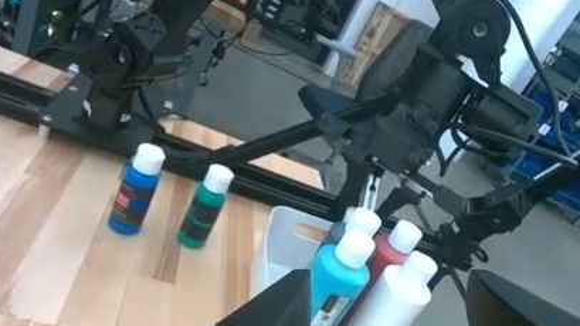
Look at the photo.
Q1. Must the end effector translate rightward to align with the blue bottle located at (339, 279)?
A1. No.

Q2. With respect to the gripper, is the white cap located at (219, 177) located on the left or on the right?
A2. Should be left.

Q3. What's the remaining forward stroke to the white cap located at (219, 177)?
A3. Estimated 37.8 centimeters.

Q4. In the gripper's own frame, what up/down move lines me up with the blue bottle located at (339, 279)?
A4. Move 12.5 centimeters down.

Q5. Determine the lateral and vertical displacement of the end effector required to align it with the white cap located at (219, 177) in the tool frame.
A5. Move 15.8 centimeters left and 7.9 centimeters down.

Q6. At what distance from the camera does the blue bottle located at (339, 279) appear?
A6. Maybe 37.6 centimeters.

